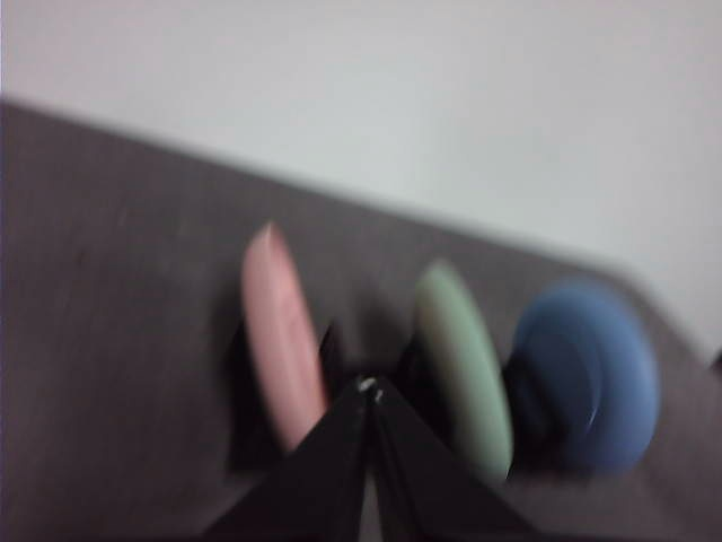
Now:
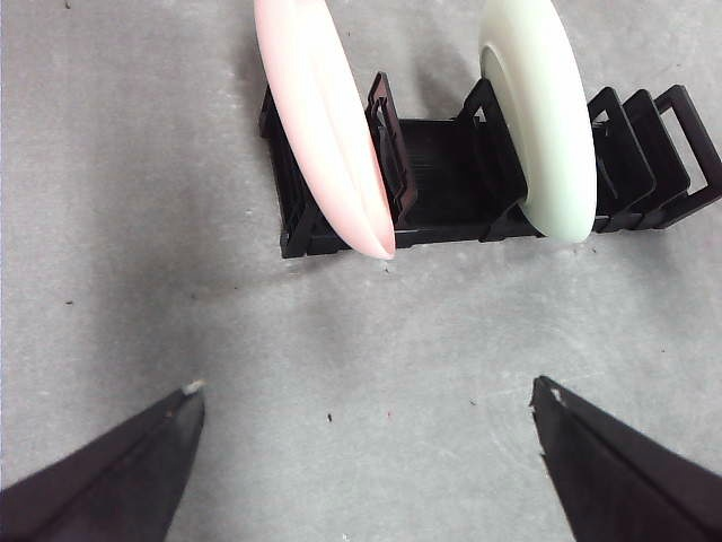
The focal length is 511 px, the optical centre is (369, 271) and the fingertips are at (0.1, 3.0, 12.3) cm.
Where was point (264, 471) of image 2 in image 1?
out of view
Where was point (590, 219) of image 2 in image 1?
[507, 452]
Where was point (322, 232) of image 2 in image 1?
[267, 450]
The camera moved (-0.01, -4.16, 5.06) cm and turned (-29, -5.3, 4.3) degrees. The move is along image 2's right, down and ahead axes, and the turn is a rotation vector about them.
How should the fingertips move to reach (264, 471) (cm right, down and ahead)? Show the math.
Same point in image 1: out of view, so can't triangulate
Depth by eye ≈ 32.0 cm
Right of the camera = (x - centre x) * depth / focal length = (264 - 369) * 32.0 / 511 = -6.6 cm
Down from the camera = (y - centre y) * depth / focal length = (471 - 271) * 32.0 / 511 = 12.5 cm
Offset = (right, down, depth) - fingertips = (-6.6, 12.5, 32.0) - (0.1, 3.0, 12.3) = (-6.7, 9.5, 19.7) cm
Would closing now pinch that exact spot? no
